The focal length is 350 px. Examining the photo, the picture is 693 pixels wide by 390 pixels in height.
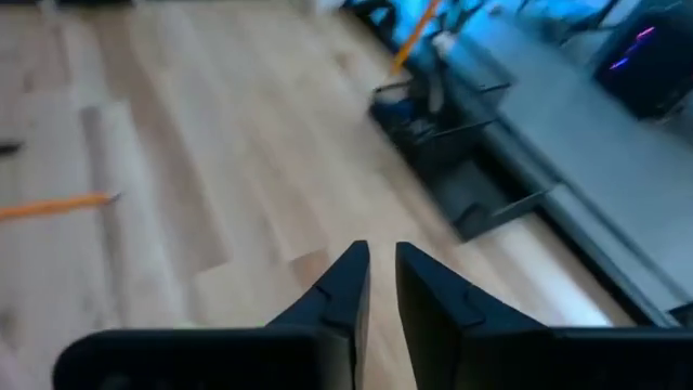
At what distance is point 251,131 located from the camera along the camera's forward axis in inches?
15.46

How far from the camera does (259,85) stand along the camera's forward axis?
444 millimetres

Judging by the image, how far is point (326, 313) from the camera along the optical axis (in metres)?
0.062

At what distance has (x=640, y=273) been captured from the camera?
0.365 metres

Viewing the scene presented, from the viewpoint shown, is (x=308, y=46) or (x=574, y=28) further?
(x=574, y=28)

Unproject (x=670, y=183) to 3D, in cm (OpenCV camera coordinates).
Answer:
(172.5, -6.9, 188.2)

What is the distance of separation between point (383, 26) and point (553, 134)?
175.2 cm

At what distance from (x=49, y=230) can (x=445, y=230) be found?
354mm

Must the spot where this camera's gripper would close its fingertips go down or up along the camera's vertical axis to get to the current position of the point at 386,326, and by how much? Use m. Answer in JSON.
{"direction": "down", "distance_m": 0.090}

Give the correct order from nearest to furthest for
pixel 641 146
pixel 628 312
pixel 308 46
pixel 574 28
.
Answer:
pixel 628 312 < pixel 308 46 < pixel 641 146 < pixel 574 28

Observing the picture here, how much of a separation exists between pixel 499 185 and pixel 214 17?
466 millimetres

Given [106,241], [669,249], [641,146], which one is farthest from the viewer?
[641,146]

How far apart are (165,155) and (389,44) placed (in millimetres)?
372

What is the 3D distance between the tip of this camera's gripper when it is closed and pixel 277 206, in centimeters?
24.6

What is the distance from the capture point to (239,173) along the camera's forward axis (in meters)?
0.355

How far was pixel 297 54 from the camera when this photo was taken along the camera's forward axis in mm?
498

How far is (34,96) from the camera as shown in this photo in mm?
363

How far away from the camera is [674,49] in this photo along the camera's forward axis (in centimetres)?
205.9

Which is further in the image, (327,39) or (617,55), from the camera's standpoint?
(617,55)

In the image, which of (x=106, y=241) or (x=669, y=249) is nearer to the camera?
(x=106, y=241)

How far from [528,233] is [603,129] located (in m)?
2.189

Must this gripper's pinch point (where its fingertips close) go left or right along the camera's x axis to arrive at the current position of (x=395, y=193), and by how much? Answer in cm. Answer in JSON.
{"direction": "right", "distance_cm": 3.6}

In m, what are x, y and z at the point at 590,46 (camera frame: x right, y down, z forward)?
(1.675, -1.059, 2.443)

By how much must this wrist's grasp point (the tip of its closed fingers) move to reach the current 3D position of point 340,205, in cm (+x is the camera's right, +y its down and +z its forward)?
(-2.3, -0.9, 24.6)

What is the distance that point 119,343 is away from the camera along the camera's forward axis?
3.4 cm

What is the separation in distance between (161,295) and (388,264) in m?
0.190

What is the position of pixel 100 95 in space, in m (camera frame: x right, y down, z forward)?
(-0.278, -0.111, 0.382)
